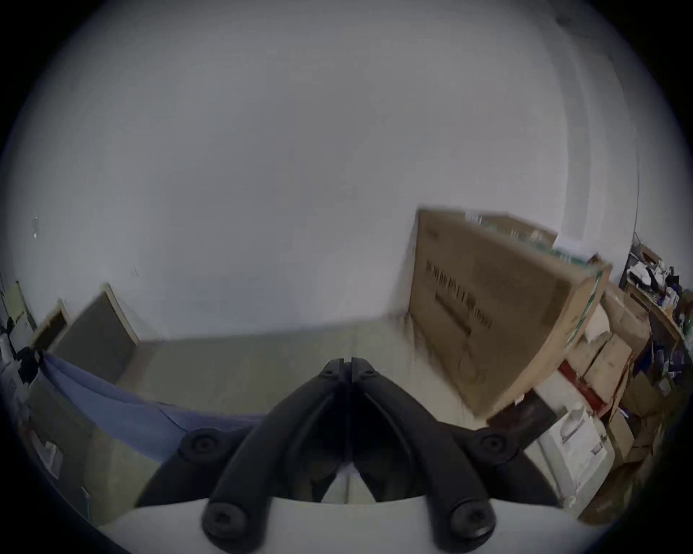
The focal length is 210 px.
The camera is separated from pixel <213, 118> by 42.9 centimetres.
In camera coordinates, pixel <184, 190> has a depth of 51.4 centimetres.
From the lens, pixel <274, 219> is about 64.2 centimetres away.
